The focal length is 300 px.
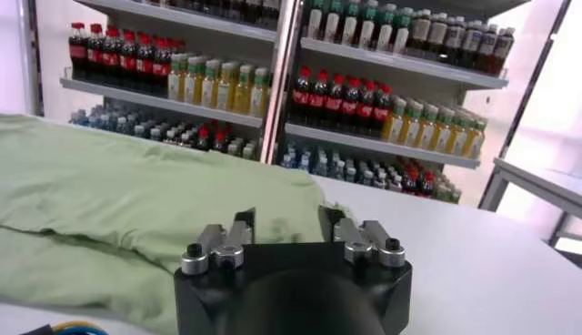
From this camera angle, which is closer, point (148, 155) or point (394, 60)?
point (148, 155)

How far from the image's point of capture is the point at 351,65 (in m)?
1.45

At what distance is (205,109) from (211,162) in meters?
0.87

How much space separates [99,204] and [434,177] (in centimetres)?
137.2

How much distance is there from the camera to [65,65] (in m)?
1.84

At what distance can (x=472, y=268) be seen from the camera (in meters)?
0.34

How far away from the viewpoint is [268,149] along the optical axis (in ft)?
4.01

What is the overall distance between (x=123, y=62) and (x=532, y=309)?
1.46m

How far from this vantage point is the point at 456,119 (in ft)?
4.10

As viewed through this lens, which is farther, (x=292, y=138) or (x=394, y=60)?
(x=292, y=138)

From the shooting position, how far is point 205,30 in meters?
1.42

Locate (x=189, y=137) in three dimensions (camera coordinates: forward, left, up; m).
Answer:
(1.340, 0.472, 0.143)

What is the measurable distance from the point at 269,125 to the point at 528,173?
899 mm

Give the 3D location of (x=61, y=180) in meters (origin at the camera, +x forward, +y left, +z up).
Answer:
(0.333, 0.263, -0.013)

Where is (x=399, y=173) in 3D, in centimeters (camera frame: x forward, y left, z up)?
(140.2, -49.7, -2.2)

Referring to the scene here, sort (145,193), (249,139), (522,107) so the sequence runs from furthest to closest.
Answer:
(249,139), (522,107), (145,193)

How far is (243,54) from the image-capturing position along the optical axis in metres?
1.48

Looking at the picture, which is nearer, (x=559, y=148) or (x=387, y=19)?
(x=387, y=19)

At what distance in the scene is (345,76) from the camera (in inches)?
51.22

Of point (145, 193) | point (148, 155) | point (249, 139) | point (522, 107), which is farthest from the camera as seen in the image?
point (249, 139)

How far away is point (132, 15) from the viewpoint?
142.7 cm

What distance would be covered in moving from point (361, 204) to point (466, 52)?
43.76 inches

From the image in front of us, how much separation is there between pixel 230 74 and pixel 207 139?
308 mm
